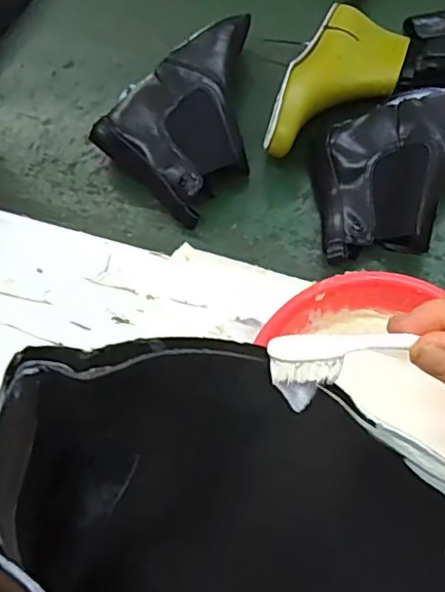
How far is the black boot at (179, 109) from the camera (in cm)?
64.1
